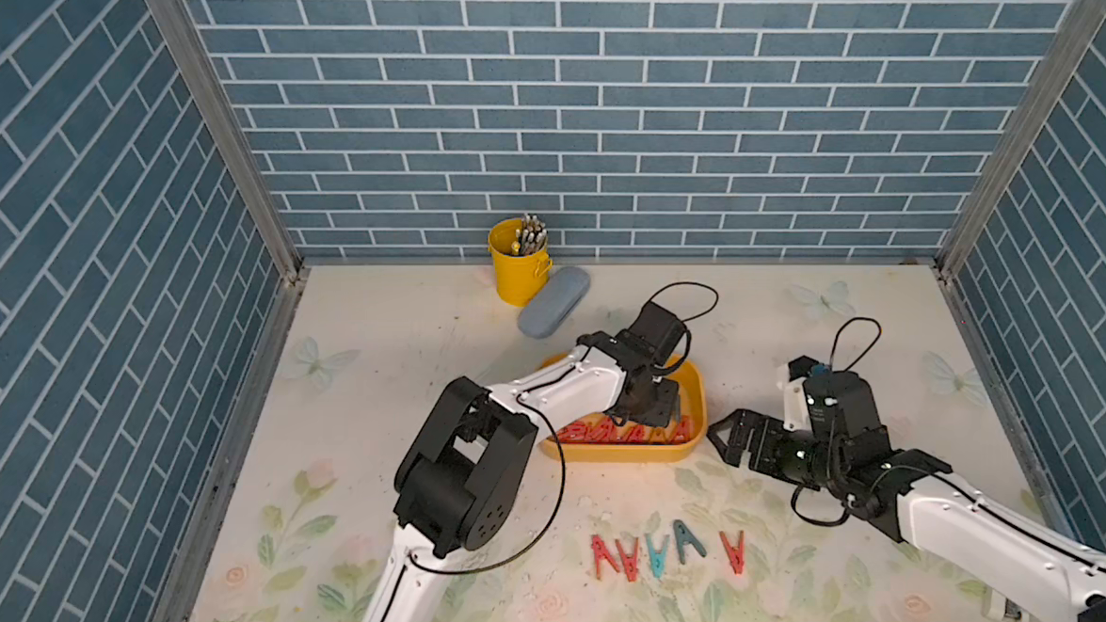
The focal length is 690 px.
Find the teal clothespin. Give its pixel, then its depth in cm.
(684, 537), 90.6 cm
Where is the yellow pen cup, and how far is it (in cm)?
(522, 263), 110.4 cm
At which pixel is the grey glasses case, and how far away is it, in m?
(551, 307), 1.122 m
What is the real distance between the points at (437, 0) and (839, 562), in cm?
89.9
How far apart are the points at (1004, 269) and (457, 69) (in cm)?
91.3
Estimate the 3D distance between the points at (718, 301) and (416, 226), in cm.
57.6
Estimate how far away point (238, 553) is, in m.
0.904
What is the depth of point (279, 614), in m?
0.852
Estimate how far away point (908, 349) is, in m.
1.122
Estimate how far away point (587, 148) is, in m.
1.086
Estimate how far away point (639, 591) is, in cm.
87.0
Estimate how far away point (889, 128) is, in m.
1.065
